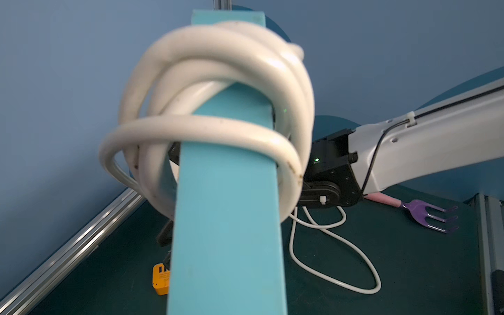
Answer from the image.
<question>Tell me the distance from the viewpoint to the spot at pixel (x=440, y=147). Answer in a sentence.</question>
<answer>The spot at pixel (x=440, y=147) sits 24.1cm from the camera.</answer>
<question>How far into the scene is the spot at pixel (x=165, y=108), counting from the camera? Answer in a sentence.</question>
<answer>Relative to the camera, the spot at pixel (x=165, y=108) sits at a depth of 7.7cm.</answer>
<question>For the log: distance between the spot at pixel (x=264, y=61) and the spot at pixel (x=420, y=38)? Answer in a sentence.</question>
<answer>The vector from the spot at pixel (x=264, y=61) to the spot at pixel (x=420, y=38) has a length of 58.3cm.</answer>
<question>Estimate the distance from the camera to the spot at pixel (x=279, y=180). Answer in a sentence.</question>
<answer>Looking through the camera, the spot at pixel (x=279, y=180) is about 7.9cm away.</answer>
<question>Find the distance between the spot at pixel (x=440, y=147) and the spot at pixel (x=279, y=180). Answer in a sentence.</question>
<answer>The 3D distance between the spot at pixel (x=440, y=147) and the spot at pixel (x=279, y=180) comes to 23.0cm.</answer>
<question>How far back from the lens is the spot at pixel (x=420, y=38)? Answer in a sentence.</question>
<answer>Along the camera's viewing axis, the spot at pixel (x=420, y=38) is 52.8cm out.</answer>
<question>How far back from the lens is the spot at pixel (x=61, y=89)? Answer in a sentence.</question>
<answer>The distance from the camera to the spot at pixel (x=61, y=89) comes out to 34.8cm.</answer>
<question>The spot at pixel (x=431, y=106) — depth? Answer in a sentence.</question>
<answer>The distance from the camera to the spot at pixel (x=431, y=106) comes out to 27.5cm.</answer>
